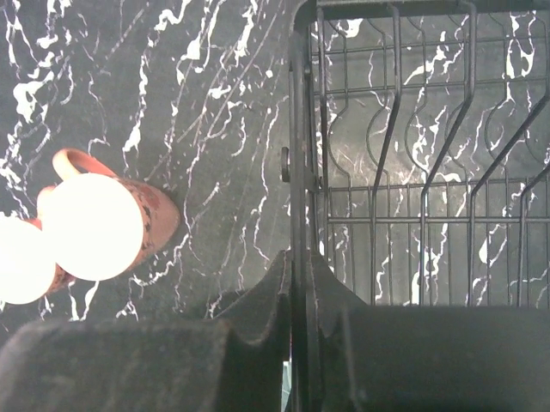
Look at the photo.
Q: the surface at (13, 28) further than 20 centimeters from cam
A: Yes.
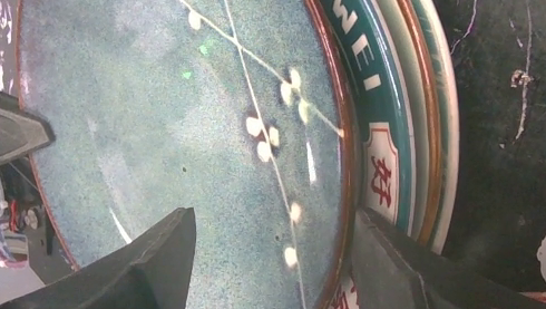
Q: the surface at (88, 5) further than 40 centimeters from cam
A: No.
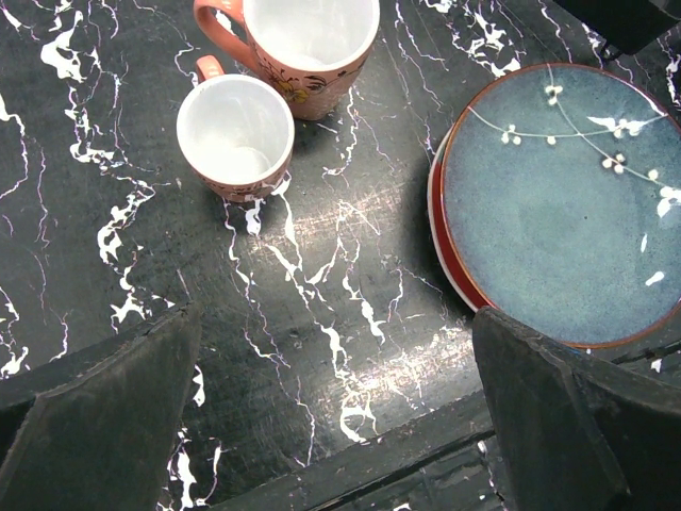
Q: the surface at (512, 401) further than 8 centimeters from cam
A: Yes.
